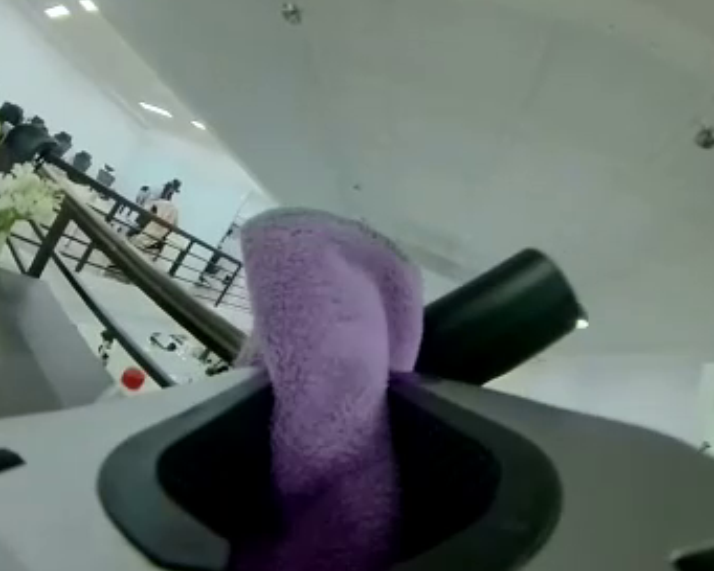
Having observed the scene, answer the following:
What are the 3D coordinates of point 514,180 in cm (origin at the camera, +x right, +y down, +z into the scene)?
(183.9, -113.6, 331.9)

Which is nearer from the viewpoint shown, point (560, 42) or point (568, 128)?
point (560, 42)

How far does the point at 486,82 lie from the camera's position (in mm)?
2330

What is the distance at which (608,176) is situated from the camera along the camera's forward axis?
8.531 ft

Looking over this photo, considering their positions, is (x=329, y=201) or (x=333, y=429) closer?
(x=333, y=429)

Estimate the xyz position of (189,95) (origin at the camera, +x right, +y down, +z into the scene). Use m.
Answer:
(-1.753, -1.922, 2.597)

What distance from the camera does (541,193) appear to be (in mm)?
3288

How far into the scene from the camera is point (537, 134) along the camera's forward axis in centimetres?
261.2

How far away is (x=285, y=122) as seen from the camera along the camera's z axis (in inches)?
142.19

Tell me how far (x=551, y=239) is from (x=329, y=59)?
142.59 inches

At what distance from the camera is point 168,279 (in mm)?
821

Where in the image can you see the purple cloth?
[321, 394]

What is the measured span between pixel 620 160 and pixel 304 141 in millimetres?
3757

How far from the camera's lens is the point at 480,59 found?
2.130 m

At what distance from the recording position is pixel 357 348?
9.6 cm

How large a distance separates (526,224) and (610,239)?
1071 mm

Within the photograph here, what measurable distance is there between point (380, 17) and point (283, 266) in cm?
298.1

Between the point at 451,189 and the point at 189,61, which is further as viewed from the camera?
the point at 451,189
